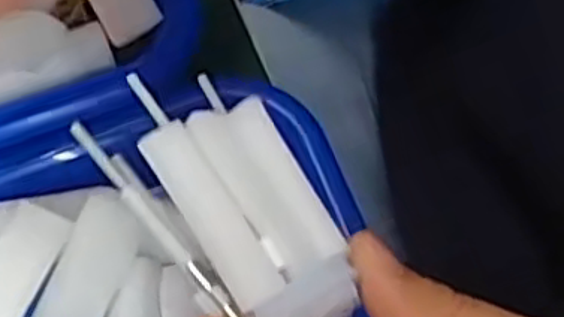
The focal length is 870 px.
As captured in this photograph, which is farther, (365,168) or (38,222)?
(365,168)

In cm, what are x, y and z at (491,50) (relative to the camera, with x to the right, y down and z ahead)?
(7.8, -4.0, 32.4)

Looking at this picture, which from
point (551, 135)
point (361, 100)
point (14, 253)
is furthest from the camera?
point (361, 100)

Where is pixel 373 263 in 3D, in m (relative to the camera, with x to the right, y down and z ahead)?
(0.021, 0.024, 0.199)

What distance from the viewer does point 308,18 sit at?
453 millimetres

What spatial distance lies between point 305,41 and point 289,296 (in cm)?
28.7

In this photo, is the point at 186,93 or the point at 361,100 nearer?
the point at 186,93

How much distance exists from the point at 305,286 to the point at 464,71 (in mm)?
179

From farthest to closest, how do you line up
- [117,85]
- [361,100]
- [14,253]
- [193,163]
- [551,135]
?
[361,100], [551,135], [117,85], [14,253], [193,163]

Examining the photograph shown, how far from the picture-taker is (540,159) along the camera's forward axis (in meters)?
0.318

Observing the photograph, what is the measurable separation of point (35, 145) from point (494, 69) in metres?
0.169

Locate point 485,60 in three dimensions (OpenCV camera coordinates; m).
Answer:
(0.077, -0.037, 0.329)

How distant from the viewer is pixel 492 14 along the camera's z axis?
31.9 centimetres

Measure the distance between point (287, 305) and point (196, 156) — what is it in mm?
40

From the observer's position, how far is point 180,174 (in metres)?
0.195

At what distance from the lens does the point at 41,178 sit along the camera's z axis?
0.261 m

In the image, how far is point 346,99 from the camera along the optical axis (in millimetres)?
453

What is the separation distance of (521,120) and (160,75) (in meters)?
0.137

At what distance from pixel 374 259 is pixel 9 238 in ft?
0.343

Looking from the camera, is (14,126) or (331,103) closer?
(14,126)

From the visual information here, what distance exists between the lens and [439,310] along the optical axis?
0.197m

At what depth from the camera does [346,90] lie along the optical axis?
45.2cm

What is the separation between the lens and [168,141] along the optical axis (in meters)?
0.196
